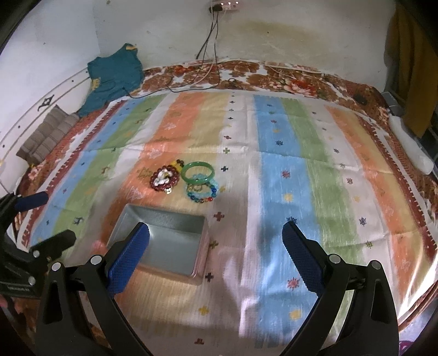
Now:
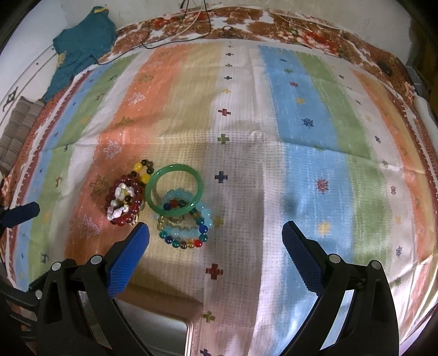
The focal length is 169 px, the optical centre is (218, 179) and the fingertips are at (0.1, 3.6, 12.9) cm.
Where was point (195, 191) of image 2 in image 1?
[209, 174]
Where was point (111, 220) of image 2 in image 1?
[155, 186]
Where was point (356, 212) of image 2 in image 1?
[314, 190]
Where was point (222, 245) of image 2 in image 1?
[224, 200]
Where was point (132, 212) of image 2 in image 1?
[170, 183]
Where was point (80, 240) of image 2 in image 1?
[126, 201]
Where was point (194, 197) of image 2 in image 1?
[208, 176]
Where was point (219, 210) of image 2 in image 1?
[223, 183]
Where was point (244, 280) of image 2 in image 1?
[237, 219]
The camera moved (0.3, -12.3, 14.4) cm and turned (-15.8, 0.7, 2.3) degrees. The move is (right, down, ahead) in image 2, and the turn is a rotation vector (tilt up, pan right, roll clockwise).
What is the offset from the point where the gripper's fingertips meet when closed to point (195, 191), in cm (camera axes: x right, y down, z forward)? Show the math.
Match in image 1: (209, 174)
Lens distortion: small
Corrected for the turn = (209, 174) rotated by (15.8, -0.7, -2.3) degrees = (205, 126)
Parallax in y = 126 - 191 = -65 px
Pixels from centre = 126 - 179 = -53 px
Depth = (focal length × move down - pixels from centre × move ahead) / parallax = (169 × (-12.3) - (-53) × 14.4) / (-65) = (-2078.7 - (-763.2)) / (-65) = -1315.5 / (-65) = 20.2 cm
Right of the camera = (x - centre x) × depth / focal length = (195 - 218) × 20.2 / 169 = -2.7 cm
Down from the camera = (y - centre y) × depth / focal length = (191 - 179) × 20.2 / 169 = 1.4 cm
From the fingertips = (right, down, depth) - fingertips = (-2.7, 1.4, 20.2) - (0.1, 3.6, 12.9) = (-2.8, -2.2, 7.3) cm
Between the fingers? no
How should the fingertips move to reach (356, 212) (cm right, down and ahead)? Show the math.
Match in image 1: (314, 190)
Lens distortion: too large to triangulate
Depth by eye ≈ 18.2 cm
Right of the camera ≈ 20.3 cm
Down from the camera ≈ 4.9 cm
From the fingertips = (right, down, depth) - fingertips = (20.3, 4.9, 18.2) - (0.1, 3.6, 12.9) = (20.2, 1.3, 5.3) cm
Between the fingers? no
